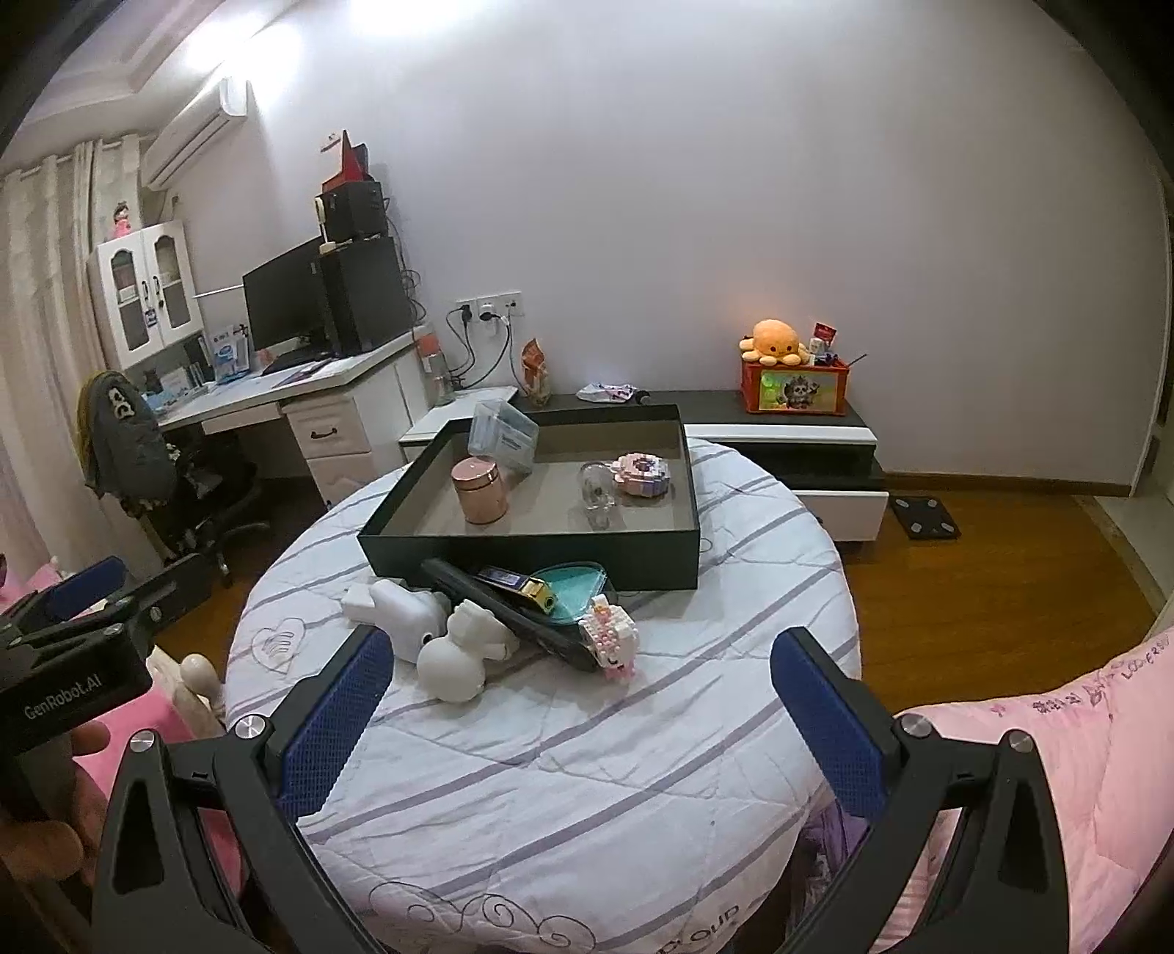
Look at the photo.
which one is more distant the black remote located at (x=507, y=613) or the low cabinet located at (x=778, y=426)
The low cabinet.
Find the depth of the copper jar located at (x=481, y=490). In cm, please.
42.0 cm.
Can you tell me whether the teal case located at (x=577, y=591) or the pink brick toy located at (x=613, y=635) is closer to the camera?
The pink brick toy.
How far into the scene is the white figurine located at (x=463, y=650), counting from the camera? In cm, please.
27.0 cm.
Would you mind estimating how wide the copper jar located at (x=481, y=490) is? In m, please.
0.047 m.
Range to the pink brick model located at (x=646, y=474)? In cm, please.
42.8 cm.
